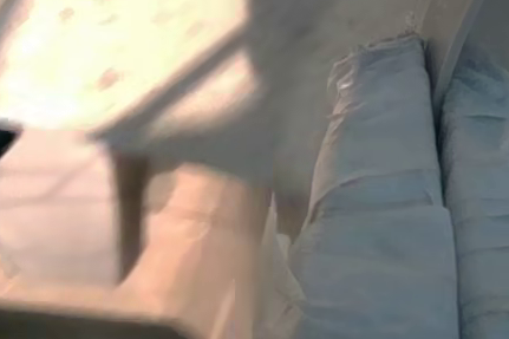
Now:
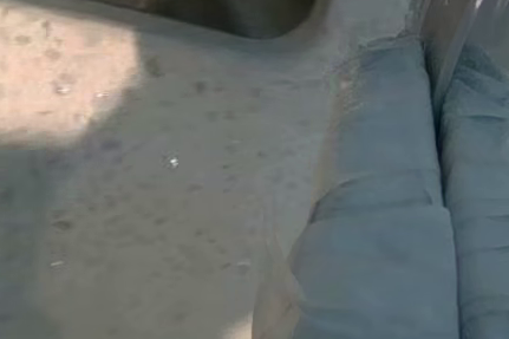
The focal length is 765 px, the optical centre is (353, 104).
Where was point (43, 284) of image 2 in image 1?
[327, 128]
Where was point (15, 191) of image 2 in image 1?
[317, 42]
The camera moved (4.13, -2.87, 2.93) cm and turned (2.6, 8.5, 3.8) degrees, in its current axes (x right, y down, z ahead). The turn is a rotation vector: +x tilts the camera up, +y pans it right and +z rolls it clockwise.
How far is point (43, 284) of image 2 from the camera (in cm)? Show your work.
Same point in image 1: (327, 128)
Lens distortion: small
With the camera's turn undone = (327, 128) rotated by (-2.6, -8.5, -3.8) degrees = (215, 169)
Disparity in x = 215 − 43 = 172 px
Pixels from centre = 215 − 353 = -138 px
Depth = (focal length × move right − pixels from centre × move ahead) ÷ disparity = (765 × 4.13 − (-138) × 2.93) ÷ 172 = (3159.45 − (-404.34)) ÷ 172 = 3563.79 ÷ 172 = 20.7 cm
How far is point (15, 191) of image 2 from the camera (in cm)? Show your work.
Same point in image 1: (317, 42)
Lens distortion: small
With the camera's turn undone = (317, 42) rotated by (-2.6, -8.5, -3.8) degrees = (199, 82)
Disparity in x = 199 − 15 = 184 px
Pixels from centre = 199 − 353 = -154 px
Depth = (focal length × move right − pixels from centre × move ahead) ÷ disparity = (765 × 4.13 − (-154) × 2.93) ÷ 184 = (3159.45 − (-451.22)) ÷ 184 = 3610.67 ÷ 184 = 19.6 cm
